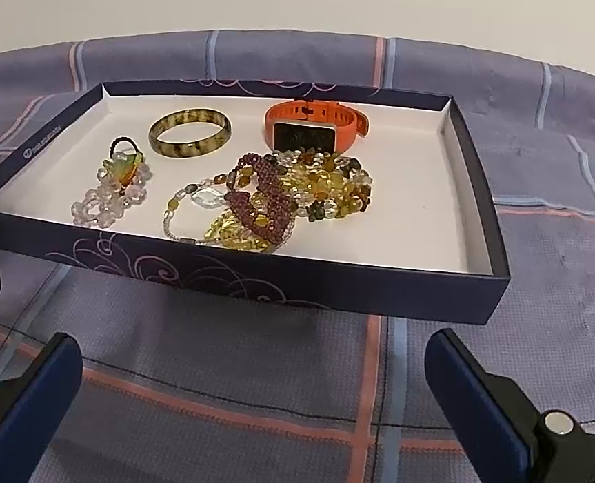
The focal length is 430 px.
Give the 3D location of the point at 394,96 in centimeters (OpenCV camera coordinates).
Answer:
(7.6, -10.9, 30.3)

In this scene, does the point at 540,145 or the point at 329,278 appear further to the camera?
the point at 540,145

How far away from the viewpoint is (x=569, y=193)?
0.830 ft

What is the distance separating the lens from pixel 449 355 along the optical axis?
0.10 m

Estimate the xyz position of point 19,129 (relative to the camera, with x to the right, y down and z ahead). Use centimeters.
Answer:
(-26.1, -10.4, 32.7)

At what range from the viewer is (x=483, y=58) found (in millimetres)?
351

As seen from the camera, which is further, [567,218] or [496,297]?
[567,218]

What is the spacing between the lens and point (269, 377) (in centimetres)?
16.4

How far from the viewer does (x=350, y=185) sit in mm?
243

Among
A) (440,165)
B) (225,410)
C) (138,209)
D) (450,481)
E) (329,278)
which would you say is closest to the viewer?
(450,481)

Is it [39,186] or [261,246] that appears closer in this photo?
[261,246]

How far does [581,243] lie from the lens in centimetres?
21.6

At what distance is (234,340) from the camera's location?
0.18 metres

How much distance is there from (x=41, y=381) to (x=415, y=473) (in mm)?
125

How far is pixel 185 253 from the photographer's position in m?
0.18

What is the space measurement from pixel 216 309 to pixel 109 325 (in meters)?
0.05

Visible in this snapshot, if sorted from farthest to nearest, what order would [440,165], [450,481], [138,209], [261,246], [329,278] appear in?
[440,165] → [138,209] → [261,246] → [329,278] → [450,481]

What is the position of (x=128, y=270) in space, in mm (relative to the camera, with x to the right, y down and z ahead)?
(-83, 15, 196)

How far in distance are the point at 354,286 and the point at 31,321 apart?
157 millimetres

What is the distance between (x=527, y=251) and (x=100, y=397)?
0.746ft

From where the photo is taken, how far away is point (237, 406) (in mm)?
154

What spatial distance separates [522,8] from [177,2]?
0.35 metres

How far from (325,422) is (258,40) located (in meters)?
0.35
